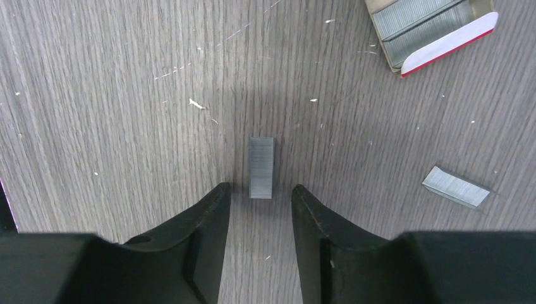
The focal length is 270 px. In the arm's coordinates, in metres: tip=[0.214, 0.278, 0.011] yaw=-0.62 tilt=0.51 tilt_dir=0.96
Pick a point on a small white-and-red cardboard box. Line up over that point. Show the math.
Small white-and-red cardboard box: at (425, 28)
Going straight down, the gripper lands at: (259, 187)
Offset right in the image ≈ 0.072 m
Offset up in the image ≈ 0.080 m
Image right, in the arm's axes = (cos(yaw), sin(yaw)) = (cos(-0.62), sin(-0.62)) = (0.814, -0.581)
Image up, in the arm's axes = (-sin(yaw), cos(yaw)) = (0.581, 0.814)
Move = offset right × image right + offset up × image up = 0.072 × (0.814, -0.581) + 0.080 × (0.581, 0.814) = (0.105, 0.023) m
Goal = tip + move = (0.214, 0.278) + (0.105, 0.023) = (0.319, 0.301) m
Length of the move = √(0.105² + 0.023²) = 0.107 m
Lined up before the move (within 0.02 m)? 0.107 ≥ 0.02, so no
